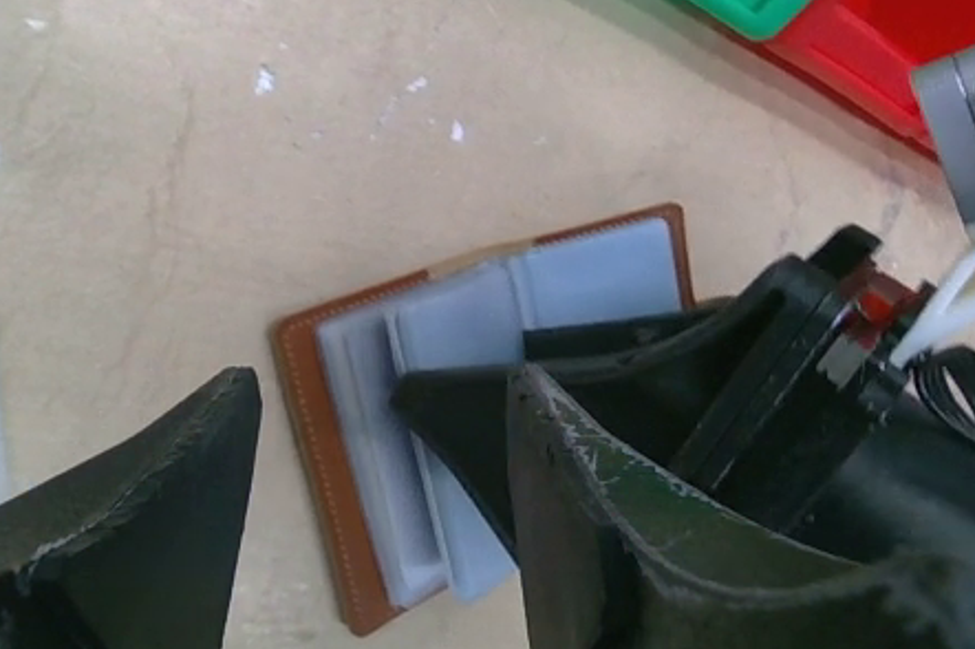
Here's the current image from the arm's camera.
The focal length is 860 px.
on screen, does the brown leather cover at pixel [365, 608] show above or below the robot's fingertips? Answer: below
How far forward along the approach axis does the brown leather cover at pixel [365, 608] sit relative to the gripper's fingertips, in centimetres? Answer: 1.4
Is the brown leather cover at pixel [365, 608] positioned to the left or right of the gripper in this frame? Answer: left
